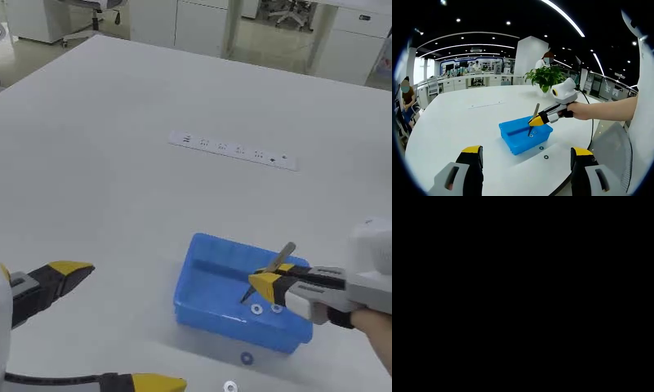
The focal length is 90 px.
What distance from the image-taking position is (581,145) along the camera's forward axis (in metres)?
0.287

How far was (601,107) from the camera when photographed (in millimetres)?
197

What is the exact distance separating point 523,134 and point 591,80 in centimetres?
574.4

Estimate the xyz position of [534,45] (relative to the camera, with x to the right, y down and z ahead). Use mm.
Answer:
(241, -2224, 2598)

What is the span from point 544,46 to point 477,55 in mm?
4286

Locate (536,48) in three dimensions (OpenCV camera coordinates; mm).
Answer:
(321, -2116, 2698)

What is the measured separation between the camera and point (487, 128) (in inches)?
13.18

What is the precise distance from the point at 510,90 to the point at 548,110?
712 millimetres

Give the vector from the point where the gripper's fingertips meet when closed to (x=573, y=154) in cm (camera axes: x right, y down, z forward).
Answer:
(5.2, 0.1, -3.3)

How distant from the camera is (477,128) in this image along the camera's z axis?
0.317 m

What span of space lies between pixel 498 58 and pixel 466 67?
2200 mm

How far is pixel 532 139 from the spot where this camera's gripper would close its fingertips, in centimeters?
14.1

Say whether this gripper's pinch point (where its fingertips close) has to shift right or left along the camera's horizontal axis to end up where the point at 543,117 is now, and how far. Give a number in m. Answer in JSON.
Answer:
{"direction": "right", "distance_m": 0.043}

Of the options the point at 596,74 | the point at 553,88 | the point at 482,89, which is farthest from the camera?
the point at 596,74

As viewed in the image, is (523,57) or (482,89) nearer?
(482,89)

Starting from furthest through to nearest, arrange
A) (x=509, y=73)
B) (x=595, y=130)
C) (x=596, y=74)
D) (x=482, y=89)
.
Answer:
(x=596, y=74) → (x=509, y=73) → (x=482, y=89) → (x=595, y=130)

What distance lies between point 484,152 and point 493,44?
5.122 m

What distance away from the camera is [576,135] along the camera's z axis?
0.354 metres

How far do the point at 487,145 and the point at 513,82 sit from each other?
369.4cm

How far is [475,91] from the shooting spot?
0.801 meters

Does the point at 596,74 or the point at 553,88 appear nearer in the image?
the point at 553,88

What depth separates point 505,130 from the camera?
31.0 centimetres

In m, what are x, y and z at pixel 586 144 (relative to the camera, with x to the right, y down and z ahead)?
(0.263, 0.175, 0.294)

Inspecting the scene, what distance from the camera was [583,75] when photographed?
14.510 feet

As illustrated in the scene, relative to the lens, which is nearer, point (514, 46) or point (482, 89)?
point (482, 89)

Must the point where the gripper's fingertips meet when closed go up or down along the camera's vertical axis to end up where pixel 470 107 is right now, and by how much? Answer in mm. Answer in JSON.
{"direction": "up", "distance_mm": 43}

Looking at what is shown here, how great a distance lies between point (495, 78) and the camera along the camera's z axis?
8.214 ft
